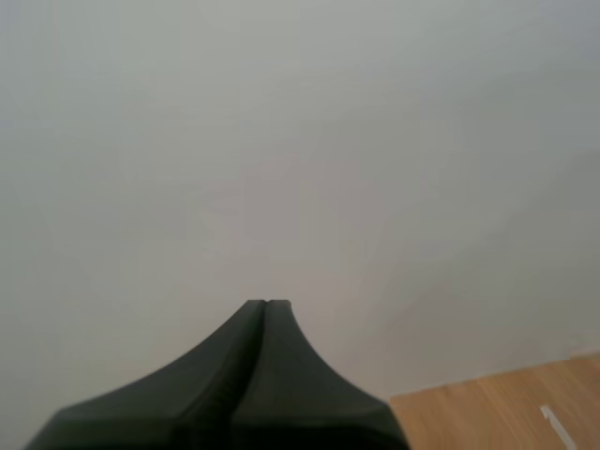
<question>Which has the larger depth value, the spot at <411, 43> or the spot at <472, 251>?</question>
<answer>spot at <472, 251></answer>
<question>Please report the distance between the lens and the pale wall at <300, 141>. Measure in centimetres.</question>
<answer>30.9</answer>
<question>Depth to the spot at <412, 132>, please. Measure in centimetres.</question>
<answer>32.0</answer>
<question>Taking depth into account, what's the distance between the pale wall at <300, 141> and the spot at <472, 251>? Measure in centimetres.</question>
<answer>23.6</answer>
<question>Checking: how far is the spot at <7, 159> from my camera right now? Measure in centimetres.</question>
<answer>28.2</answer>
